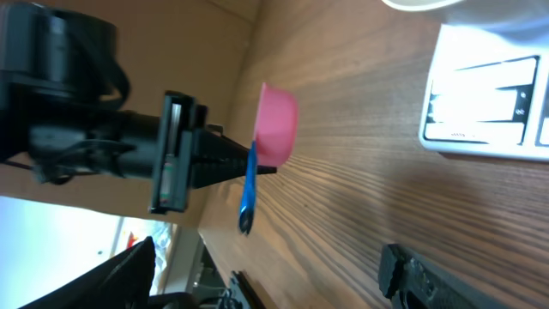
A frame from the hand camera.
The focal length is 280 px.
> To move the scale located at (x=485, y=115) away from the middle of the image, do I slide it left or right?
right
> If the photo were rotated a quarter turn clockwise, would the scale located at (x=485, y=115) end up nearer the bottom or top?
bottom
